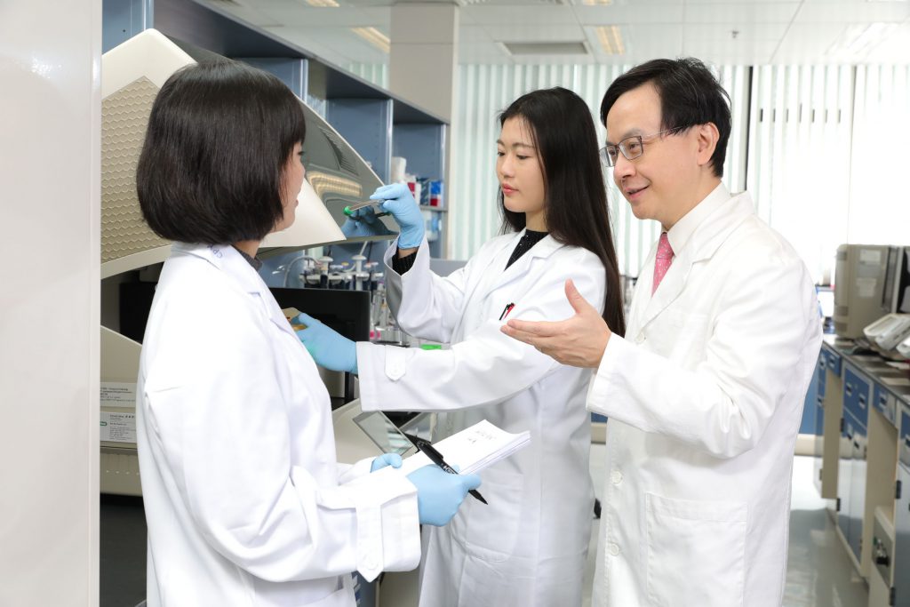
<question>Guess the length of the black pen.</question>
<answer>It's 13cm long.</answer>
<question>how wide the blue nitrile glove located at (441, 493) is?</question>
<answer>It measures about 8cm.</answer>
<question>Looking at this picture, how long is the eyeglasses?</question>
<answer>Around 13cm, longest side.</answer>
<question>Looking at this photo, what's the depth of the black pen?</question>
<answer>163cm from the camera.</answer>
<question>The black pen: how wide?</question>
<answer>Just about 1cm.</answer>
<question>How far is the blue nitrile glove located at (441, 493) from where the picture was taken?</question>
<answer>Depth: 158cm.</answer>
